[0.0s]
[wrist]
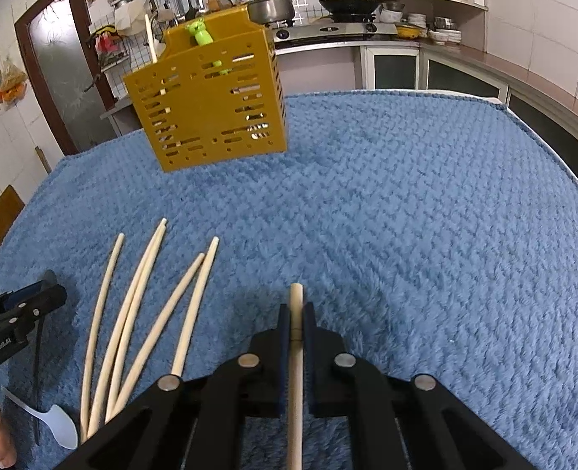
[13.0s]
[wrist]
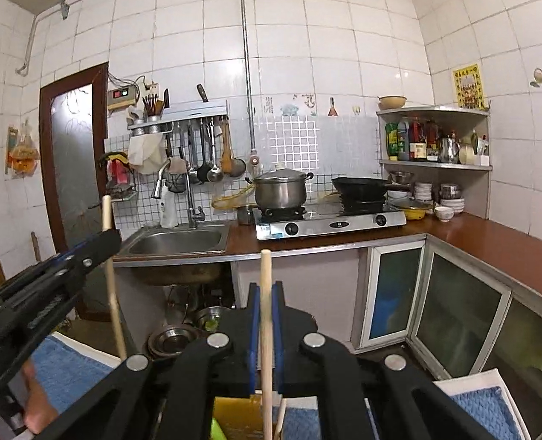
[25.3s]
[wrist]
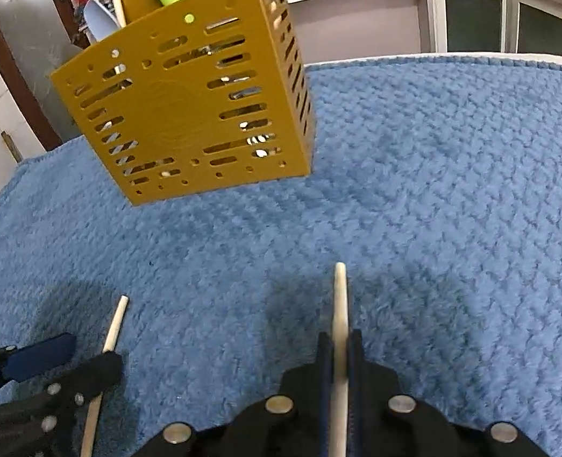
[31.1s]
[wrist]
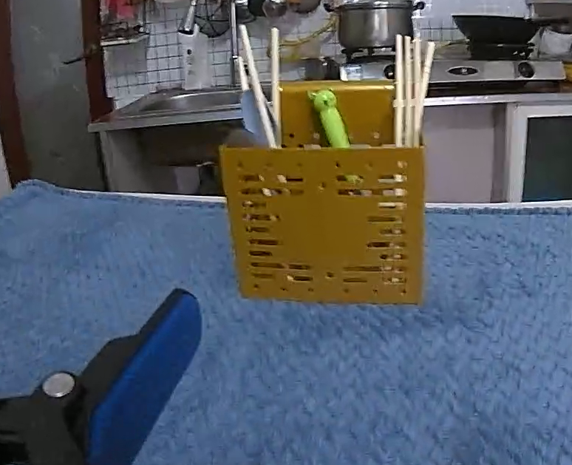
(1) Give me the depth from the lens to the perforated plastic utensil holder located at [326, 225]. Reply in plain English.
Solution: The camera is 34.3 cm from the perforated plastic utensil holder located at [326, 225].
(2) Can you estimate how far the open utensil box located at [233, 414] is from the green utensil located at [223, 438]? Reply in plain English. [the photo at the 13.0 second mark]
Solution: Roughly 3.5 cm in a straight line.
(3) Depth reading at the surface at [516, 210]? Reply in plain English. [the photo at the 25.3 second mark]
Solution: 14.7 cm.
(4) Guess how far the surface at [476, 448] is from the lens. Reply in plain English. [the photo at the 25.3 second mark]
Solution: I'd say 5.4 cm.
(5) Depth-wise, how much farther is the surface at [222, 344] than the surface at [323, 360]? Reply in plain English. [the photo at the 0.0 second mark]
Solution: Around 6.2 cm, I think.
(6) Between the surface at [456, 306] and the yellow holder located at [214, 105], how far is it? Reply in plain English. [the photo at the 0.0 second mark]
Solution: Somewhere around 26.0 cm.
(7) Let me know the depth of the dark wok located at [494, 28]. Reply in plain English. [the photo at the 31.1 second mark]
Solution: About 121.9 cm from the camera.
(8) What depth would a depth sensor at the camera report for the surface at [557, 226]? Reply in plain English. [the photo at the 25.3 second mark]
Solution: Somewhere near 13.1 cm.
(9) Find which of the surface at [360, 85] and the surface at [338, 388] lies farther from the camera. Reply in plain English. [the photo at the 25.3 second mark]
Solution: Looks like the surface at [360, 85].
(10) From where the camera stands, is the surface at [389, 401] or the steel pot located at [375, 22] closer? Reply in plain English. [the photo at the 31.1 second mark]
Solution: The surface at [389, 401], by the look of it.
